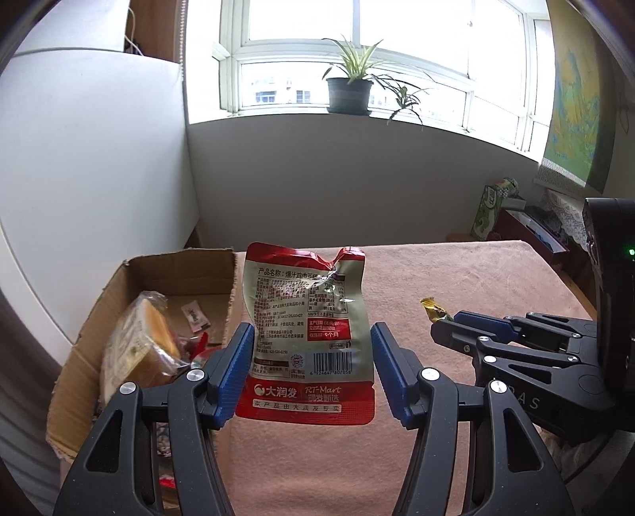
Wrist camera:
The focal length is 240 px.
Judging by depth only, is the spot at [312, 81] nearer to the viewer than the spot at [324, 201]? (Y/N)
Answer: N
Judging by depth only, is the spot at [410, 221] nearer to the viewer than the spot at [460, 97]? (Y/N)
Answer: Y
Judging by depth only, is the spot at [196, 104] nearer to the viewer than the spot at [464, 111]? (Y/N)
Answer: Y
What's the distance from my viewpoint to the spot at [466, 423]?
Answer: About 15.8 cm
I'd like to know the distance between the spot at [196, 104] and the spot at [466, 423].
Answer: About 94.3 cm
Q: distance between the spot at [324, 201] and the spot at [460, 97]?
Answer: About 145.6 cm
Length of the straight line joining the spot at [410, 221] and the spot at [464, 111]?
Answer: About 124.4 cm
